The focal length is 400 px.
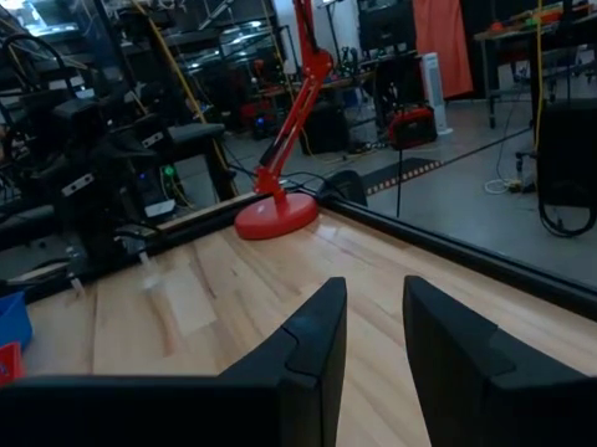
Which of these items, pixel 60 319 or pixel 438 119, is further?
pixel 438 119

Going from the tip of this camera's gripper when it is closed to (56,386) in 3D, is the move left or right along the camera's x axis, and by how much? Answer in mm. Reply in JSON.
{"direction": "left", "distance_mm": 43}

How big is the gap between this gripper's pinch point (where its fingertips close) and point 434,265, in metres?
0.370

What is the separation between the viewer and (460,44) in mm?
4872

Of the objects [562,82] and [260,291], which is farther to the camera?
[562,82]

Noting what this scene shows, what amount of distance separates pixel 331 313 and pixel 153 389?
49mm

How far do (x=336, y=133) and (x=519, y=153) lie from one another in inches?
85.67

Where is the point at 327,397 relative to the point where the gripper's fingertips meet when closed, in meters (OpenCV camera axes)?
(-0.016, 0.013, -0.034)

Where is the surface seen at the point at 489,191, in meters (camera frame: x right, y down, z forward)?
(1.270, -0.211, 2.565)

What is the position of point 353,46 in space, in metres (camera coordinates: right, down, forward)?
(0.641, -2.025, 4.567)

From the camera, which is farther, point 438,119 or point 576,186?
point 438,119

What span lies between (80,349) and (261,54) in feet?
16.631

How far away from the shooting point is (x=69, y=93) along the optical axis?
0.597m

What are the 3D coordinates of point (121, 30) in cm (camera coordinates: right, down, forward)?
(-55.1, -60.7, 132.1)

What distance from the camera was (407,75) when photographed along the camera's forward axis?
4.490 metres

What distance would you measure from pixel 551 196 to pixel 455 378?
2.417 m

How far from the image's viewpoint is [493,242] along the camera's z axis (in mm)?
1984

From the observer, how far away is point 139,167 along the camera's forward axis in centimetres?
53.5

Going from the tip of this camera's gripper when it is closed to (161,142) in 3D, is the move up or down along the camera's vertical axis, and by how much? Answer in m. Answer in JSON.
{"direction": "up", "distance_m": 0.140}

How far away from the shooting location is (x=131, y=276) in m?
0.668

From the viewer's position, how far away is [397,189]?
3063mm

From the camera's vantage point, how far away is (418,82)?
447.9 cm

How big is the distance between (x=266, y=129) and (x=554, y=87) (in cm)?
349.0

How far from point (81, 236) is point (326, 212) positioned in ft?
1.306

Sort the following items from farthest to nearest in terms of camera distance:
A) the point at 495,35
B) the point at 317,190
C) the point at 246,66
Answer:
the point at 246,66
the point at 495,35
the point at 317,190

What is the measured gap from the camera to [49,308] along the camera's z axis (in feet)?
2.074

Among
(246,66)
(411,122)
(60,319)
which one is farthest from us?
(246,66)
